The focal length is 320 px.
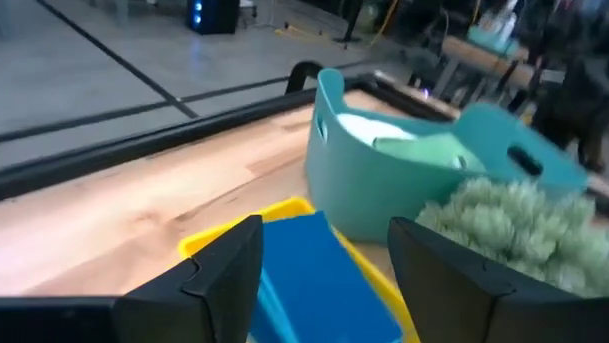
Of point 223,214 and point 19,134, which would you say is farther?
point 19,134

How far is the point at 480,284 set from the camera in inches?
2.45

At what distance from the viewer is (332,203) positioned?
1.035 feet

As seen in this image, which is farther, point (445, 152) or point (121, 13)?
point (121, 13)

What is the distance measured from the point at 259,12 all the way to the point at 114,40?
89.51 inches

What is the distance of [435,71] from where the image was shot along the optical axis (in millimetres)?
2420

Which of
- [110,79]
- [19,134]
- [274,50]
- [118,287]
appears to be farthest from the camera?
[274,50]

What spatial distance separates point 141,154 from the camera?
35.6cm

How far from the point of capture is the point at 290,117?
527 millimetres

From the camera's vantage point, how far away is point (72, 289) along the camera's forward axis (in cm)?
22.7

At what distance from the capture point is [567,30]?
57.77 inches

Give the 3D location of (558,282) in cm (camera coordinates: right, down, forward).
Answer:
(14.8, 6.5, 18.7)

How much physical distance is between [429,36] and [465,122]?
13.843 feet

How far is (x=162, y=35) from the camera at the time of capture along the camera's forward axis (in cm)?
299.9

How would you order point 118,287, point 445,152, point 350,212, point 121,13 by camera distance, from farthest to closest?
point 121,13 → point 445,152 → point 350,212 → point 118,287

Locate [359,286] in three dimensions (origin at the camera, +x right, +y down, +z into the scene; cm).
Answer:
(3.5, 7.4, 20.7)

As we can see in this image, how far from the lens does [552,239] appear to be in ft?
0.644

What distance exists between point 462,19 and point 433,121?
357.7 cm

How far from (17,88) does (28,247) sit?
218.8cm

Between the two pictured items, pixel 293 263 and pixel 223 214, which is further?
pixel 223 214

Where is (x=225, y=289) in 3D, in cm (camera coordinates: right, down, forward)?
(-1.6, 2.4, 6.6)

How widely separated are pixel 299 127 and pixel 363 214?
23.9 cm

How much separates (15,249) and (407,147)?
0.366 meters
